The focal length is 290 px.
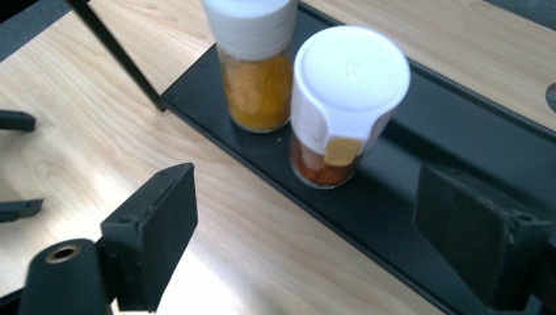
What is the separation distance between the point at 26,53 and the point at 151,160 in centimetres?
22.7

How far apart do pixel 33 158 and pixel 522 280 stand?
15.15 inches

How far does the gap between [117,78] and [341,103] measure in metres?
0.292

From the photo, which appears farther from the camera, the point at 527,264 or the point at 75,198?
the point at 75,198

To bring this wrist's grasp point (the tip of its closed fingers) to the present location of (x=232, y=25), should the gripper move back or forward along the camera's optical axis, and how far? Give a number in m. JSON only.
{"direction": "forward", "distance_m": 0.046}

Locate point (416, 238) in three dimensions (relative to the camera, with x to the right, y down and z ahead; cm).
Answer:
(11.7, 6.8, 23.9)

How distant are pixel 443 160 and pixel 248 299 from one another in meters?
0.215

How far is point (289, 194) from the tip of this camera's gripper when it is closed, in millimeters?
144

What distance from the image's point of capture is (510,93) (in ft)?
0.991

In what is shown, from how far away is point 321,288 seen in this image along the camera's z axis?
0.239 m

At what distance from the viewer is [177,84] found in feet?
0.989

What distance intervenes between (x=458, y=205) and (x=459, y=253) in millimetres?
13

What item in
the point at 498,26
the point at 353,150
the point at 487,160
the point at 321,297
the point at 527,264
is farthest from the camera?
the point at 498,26

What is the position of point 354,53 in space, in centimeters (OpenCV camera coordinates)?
(4.1, -5.5, 15.0)

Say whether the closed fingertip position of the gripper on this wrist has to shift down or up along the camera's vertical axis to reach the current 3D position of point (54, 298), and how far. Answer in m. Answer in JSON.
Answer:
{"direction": "down", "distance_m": 0.017}

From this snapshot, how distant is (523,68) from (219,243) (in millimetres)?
373

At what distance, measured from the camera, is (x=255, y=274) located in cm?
24.4

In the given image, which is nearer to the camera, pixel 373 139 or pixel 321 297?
pixel 373 139

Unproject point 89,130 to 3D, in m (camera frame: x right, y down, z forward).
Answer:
(-0.200, -0.029, 0.302)

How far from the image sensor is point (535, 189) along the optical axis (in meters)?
0.250

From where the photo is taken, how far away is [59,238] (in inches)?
10.31

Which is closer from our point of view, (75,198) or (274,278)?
(274,278)

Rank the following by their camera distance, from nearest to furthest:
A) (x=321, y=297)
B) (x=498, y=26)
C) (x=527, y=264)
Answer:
1. (x=527, y=264)
2. (x=321, y=297)
3. (x=498, y=26)

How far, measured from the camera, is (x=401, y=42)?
13.06 inches

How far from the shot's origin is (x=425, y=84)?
0.968ft

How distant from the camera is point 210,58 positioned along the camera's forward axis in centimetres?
31.4

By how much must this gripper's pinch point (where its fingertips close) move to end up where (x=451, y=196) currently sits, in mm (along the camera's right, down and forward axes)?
(41, 4, -32)
